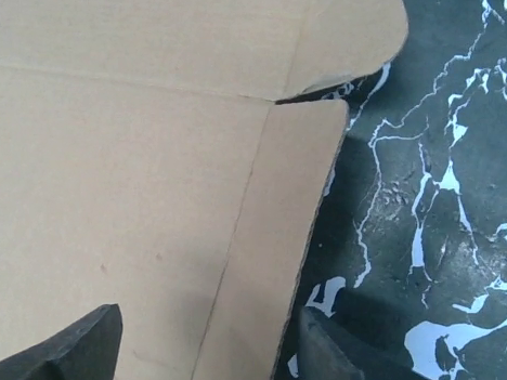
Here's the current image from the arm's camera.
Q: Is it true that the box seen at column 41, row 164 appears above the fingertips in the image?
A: yes
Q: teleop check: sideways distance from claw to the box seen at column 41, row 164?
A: 3.1 inches to the left
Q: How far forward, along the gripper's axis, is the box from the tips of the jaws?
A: 3.8 inches
